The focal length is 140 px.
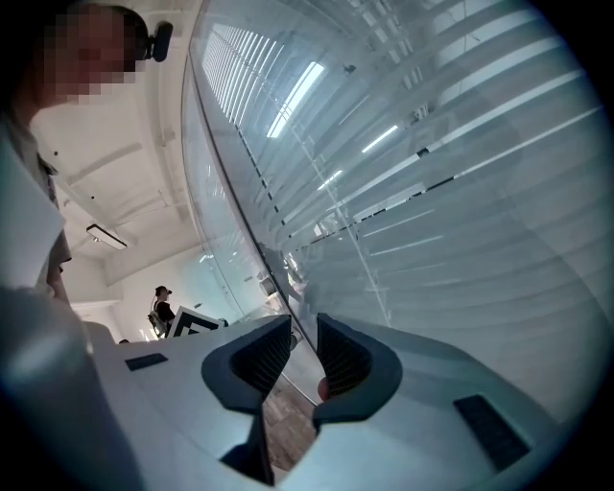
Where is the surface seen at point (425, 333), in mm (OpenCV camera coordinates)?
(120, 89, 107)

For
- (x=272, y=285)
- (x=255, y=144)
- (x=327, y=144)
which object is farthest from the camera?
(x=272, y=285)

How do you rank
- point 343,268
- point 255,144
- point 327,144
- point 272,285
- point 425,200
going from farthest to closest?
point 272,285 → point 255,144 → point 343,268 → point 327,144 → point 425,200

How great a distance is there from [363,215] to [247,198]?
0.686 feet

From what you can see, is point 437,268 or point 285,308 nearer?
point 437,268

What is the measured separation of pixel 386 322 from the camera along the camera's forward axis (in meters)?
0.140

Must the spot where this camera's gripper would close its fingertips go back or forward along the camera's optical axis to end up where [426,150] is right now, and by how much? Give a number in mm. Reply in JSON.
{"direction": "back", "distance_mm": 39}

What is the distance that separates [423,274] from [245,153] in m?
0.298

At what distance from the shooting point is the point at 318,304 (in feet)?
0.736

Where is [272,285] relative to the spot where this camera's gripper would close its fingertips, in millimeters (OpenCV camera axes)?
(-50, 20, 144)

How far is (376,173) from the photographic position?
9.9cm

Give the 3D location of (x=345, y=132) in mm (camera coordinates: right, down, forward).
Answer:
(34, -93, 101)

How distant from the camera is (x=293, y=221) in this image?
195 millimetres

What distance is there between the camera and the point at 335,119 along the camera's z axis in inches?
3.98

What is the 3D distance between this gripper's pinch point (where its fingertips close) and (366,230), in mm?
92

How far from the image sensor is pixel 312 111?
0.365 feet

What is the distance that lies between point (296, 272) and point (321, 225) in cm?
10.5

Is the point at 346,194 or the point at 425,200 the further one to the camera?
the point at 346,194

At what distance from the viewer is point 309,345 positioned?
0.254 m

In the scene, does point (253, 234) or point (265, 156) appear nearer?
point (265, 156)

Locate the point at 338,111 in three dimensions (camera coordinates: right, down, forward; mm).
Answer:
(28, -113, 96)

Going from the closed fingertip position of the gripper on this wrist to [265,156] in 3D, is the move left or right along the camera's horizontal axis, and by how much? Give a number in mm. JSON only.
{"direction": "left", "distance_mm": 50}

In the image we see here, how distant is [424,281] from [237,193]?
30.0cm

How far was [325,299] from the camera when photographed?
0.675 ft

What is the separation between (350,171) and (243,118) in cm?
22.0

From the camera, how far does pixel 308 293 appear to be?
0.233m

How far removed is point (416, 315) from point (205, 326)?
0.244m
